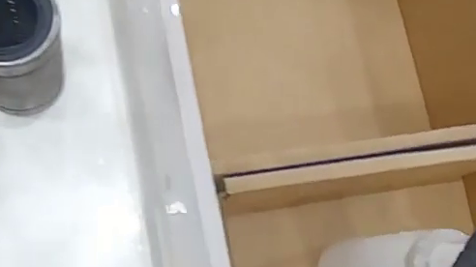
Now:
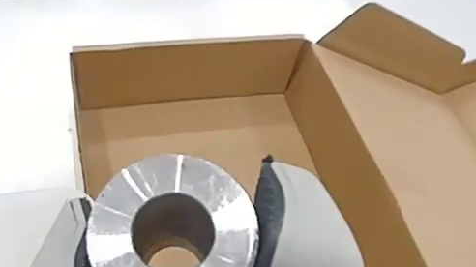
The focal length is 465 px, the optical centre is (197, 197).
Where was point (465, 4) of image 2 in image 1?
out of view
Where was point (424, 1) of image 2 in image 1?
out of view
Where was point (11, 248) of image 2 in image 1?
out of view
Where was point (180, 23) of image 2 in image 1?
out of view
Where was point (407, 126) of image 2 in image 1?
out of view
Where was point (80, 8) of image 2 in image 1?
out of view
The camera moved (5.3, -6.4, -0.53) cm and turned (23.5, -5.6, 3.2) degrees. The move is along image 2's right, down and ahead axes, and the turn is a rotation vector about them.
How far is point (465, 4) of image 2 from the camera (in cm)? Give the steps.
In image 1: out of view, so can't triangulate
Depth ≈ 160.6 cm
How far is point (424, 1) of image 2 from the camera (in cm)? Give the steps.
In image 1: out of view, so can't triangulate
Depth ≈ 158.4 cm
